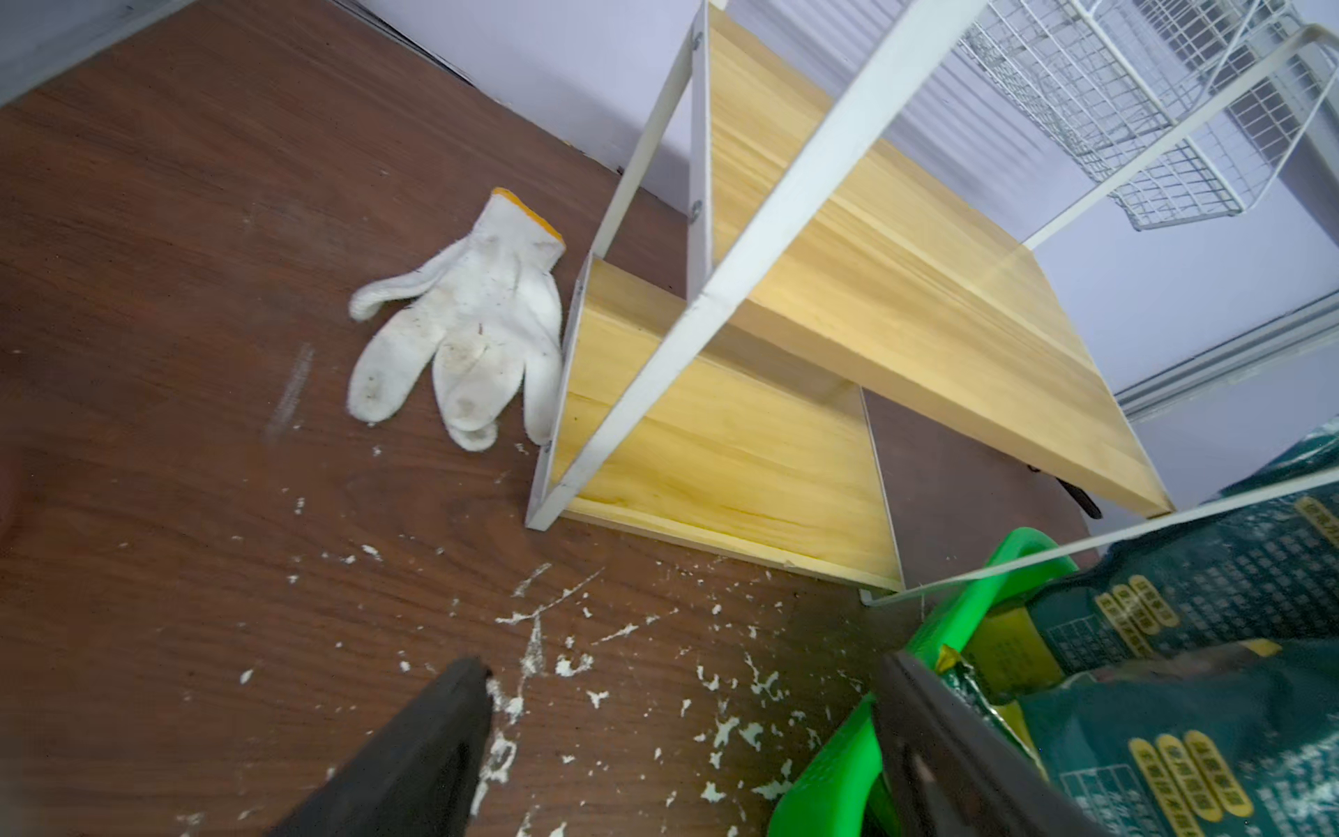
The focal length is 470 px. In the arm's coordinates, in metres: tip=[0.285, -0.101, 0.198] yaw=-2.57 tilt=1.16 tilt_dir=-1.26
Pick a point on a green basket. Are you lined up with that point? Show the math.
Green basket: at (820, 809)
Spot straight below the gripper: (478, 733)
Error right in the picture: about 0.137 m
Error up in the picture: about -0.027 m
Picture right, in the arm's axes = (cos(yaw), sin(yaw)) = (cos(-2.57), sin(-2.57)) = (-0.841, -0.541)
Picture up, in the arm's axes = (-sin(yaw), cos(yaw)) = (0.541, -0.841)
Move = error right * picture right + error up * picture up = 0.137 * (-0.841, -0.541) + (-0.027) * (0.541, -0.841) = (-0.130, -0.051) m
Target = tip + move = (0.285, -0.101) + (-0.130, -0.051) = (0.155, -0.152) m
Distance to move = sqrt((-0.130)^2 + (-0.051)^2) = 0.140 m
Lined up (within 0.02 m)? 0.140 >= 0.02, so no
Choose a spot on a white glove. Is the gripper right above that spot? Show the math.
White glove: at (485, 315)
Spot straight below the gripper: (478, 733)
Error right in the picture: about -0.052 m
Error up in the picture: about 0.217 m
Picture right, in the arm's axes = (cos(yaw), sin(yaw)) = (cos(-2.57), sin(-2.57)) = (-0.841, -0.541)
Picture up, in the arm's axes = (-sin(yaw), cos(yaw)) = (0.541, -0.841)
Move = error right * picture right + error up * picture up = -0.052 * (-0.841, -0.541) + 0.217 * (0.541, -0.841) = (0.161, -0.154) m
Target = tip + move = (0.285, -0.101) + (0.161, -0.154) = (0.446, -0.255) m
Distance to move = sqrt(0.161^2 + (-0.154)^2) = 0.223 m
Lined up (within 0.02 m)? 0.223 >= 0.02, so no
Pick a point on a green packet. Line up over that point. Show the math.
Green packet: at (1192, 745)
Spot straight below the gripper: (478, 733)
Error right in the picture: about 0.269 m
Error up in the picture: about -0.005 m
Picture right, in the arm's axes = (cos(yaw), sin(yaw)) = (cos(-2.57), sin(-2.57)) = (-0.841, -0.541)
Picture up, in the arm's axes = (-sin(yaw), cos(yaw)) = (0.541, -0.841)
Move = error right * picture right + error up * picture up = 0.269 * (-0.841, -0.541) + (-0.005) * (0.541, -0.841) = (-0.229, -0.141) m
Target = tip + move = (0.285, -0.101) + (-0.229, -0.141) = (0.056, -0.242) m
Distance to move = sqrt((-0.229)^2 + (-0.141)^2) = 0.269 m
Lined up before moving (within 0.02 m)? 0.269 >= 0.02, so no
